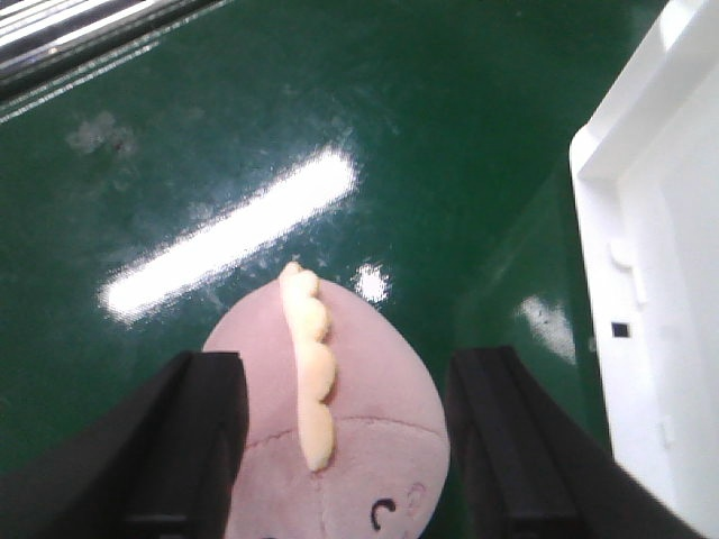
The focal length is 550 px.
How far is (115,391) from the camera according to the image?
0.223 metres

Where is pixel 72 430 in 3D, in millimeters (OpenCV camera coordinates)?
(-107, 72, 220)

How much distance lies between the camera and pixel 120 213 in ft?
0.846

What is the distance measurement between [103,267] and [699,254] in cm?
23.7

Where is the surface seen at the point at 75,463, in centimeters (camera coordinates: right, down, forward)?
(-3.5, 2.8, 7.3)

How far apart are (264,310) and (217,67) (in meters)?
0.177

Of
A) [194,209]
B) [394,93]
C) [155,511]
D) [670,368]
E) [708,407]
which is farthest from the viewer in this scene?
[394,93]

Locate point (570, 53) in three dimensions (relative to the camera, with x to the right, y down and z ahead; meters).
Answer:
(0.124, -0.107, 0.307)

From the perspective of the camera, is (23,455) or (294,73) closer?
(23,455)

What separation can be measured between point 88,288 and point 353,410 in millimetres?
147

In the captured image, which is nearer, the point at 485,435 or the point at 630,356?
the point at 485,435

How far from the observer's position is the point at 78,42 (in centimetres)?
31.3

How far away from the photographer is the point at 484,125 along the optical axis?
11.24 inches

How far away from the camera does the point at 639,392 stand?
8.62 inches

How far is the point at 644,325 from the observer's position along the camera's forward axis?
229 millimetres

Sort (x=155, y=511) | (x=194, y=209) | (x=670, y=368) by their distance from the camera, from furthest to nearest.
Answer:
(x=194, y=209)
(x=670, y=368)
(x=155, y=511)

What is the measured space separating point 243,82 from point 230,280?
0.113 m

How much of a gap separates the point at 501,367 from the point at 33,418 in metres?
0.196

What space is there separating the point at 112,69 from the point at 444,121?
0.177 m

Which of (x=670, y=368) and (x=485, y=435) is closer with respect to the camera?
(x=485, y=435)

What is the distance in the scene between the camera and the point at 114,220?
256 millimetres

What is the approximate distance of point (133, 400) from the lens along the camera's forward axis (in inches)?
3.60

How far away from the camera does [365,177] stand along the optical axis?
10.63 inches
